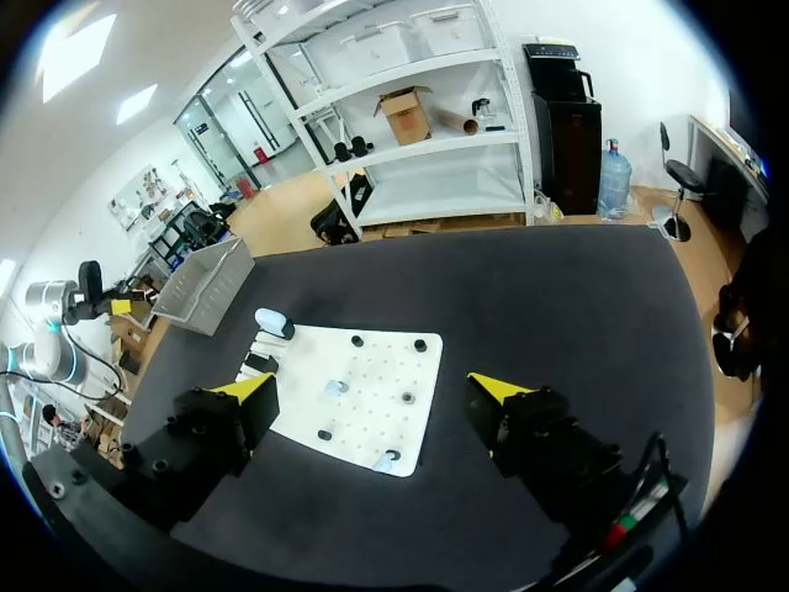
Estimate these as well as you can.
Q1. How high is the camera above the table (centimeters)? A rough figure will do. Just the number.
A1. 26

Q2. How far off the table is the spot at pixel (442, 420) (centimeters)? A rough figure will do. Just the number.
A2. 0

